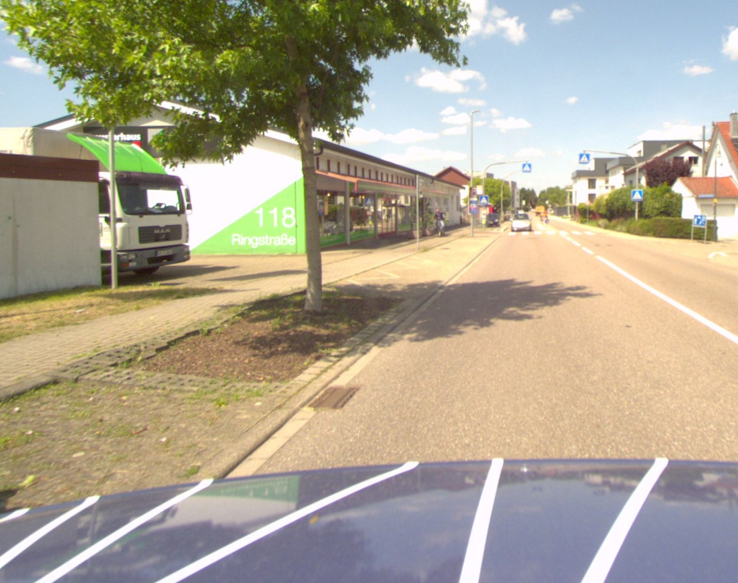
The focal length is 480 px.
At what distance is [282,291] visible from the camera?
10744 millimetres

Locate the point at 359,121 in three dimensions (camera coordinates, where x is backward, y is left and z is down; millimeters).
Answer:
(-7842, 105, -2740)

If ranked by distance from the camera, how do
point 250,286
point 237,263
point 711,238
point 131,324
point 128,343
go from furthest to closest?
point 711,238
point 237,263
point 250,286
point 131,324
point 128,343

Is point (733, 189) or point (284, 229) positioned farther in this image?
point (733, 189)

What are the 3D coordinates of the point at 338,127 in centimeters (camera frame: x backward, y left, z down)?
(-727, 40, -243)

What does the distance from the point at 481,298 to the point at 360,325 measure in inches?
123

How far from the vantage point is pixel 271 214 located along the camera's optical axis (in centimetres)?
1982

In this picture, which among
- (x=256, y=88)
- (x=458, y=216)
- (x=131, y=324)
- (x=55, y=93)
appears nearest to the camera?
(x=256, y=88)

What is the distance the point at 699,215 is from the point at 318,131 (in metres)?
24.2

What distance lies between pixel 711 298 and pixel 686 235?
20537mm

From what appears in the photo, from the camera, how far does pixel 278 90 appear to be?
5.94 meters

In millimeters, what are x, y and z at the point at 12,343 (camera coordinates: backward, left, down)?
(-7310, 4034, 516)

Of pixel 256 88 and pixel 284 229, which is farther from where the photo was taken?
pixel 284 229

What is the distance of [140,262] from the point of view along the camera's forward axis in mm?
12667

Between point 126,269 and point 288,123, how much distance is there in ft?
23.0

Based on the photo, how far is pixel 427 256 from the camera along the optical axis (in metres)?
18.0

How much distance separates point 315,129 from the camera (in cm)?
677

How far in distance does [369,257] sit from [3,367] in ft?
41.0

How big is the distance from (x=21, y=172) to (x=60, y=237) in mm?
1296

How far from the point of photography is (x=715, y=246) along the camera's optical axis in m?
21.4

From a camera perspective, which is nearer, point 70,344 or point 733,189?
point 70,344

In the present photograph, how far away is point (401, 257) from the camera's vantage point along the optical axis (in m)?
17.7

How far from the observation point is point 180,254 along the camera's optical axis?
542 inches
